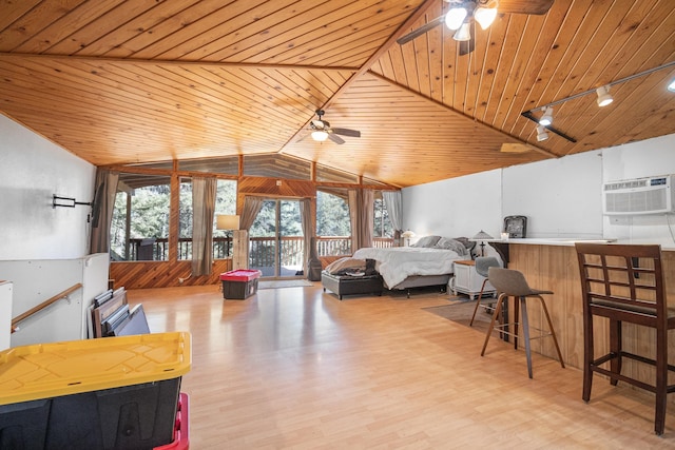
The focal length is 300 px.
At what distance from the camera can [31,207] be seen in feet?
11.3

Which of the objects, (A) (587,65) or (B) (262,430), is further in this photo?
(A) (587,65)

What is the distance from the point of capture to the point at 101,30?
2064mm

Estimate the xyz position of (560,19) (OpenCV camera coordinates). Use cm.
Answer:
(160, -147, 216)

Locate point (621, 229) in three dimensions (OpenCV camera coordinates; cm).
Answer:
(392, 6, 416)

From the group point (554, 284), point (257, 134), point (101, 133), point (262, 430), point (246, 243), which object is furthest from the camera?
point (246, 243)

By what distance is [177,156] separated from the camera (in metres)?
6.24

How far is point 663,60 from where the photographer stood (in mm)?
2477

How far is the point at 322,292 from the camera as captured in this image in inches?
224

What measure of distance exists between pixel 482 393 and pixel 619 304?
1061mm

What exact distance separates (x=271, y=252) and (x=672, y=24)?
22.2 ft

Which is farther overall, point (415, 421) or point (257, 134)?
point (257, 134)

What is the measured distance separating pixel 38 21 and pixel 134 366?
7.54 feet

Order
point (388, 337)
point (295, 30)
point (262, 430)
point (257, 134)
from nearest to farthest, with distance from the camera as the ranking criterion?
1. point (262, 430)
2. point (295, 30)
3. point (388, 337)
4. point (257, 134)

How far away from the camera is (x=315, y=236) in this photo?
7.29 m

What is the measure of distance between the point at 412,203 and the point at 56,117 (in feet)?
23.4

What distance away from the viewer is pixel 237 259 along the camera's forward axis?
6.40 m

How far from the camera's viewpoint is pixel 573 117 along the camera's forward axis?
143 inches

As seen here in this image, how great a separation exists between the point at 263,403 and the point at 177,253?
17.4 feet

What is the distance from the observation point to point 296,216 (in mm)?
7469

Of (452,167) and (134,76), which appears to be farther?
(452,167)

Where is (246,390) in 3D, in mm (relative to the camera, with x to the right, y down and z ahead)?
(-671, 1217, 2217)

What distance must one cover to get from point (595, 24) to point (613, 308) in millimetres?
1989
